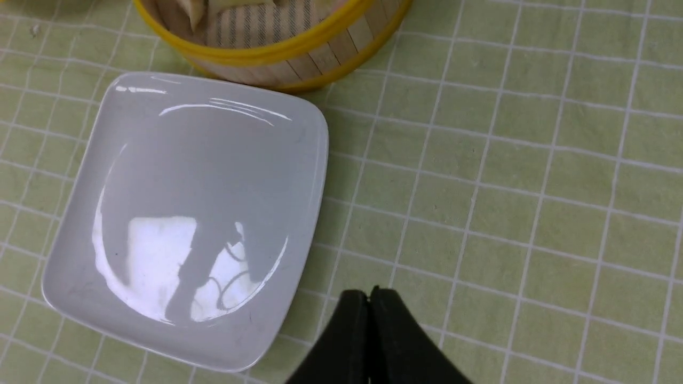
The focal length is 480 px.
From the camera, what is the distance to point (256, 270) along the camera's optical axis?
40.6cm

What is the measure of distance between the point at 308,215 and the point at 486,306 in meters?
0.15

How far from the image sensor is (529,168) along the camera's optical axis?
1.233 feet

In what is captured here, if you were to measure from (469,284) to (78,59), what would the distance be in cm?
44.7

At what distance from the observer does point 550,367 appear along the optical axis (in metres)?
0.34

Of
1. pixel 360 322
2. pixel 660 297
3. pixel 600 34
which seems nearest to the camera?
pixel 360 322

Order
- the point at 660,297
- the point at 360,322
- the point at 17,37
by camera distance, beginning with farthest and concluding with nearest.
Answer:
the point at 17,37, the point at 660,297, the point at 360,322

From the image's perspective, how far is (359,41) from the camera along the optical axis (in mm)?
401

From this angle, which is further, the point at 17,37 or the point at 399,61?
the point at 17,37

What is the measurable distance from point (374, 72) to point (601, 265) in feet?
0.77

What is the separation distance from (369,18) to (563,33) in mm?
156

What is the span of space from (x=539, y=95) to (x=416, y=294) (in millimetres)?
185

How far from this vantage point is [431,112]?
403 mm

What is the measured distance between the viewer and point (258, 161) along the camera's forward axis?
1.396 feet

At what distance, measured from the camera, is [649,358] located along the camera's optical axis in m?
0.33

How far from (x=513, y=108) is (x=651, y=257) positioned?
0.485 feet

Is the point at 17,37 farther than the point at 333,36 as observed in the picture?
Yes

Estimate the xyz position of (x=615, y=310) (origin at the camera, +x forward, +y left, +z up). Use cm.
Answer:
(34.3, -18.6, -7.8)

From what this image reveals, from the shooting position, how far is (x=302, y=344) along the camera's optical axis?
390 millimetres

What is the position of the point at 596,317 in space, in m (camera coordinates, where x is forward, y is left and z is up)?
(0.345, -0.173, -0.083)

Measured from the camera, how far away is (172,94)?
451 millimetres

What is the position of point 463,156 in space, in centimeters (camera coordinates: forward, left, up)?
(39.0, -9.0, 3.6)

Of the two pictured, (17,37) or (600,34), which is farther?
(17,37)
